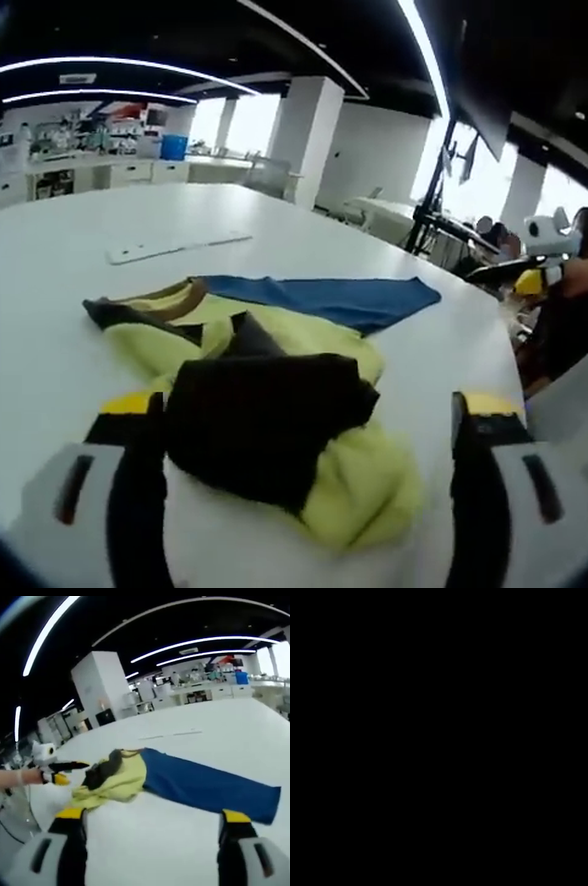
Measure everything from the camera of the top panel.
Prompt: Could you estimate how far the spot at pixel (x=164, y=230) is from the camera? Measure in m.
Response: I'd estimate 0.455 m.

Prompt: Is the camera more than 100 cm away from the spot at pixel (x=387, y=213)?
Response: yes

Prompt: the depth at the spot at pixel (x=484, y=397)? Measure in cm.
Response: It's 8.2 cm away.

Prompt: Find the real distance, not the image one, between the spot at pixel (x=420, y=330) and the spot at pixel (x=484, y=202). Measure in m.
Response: Approximately 4.573 m.

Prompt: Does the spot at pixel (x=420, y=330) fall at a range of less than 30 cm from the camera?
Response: no

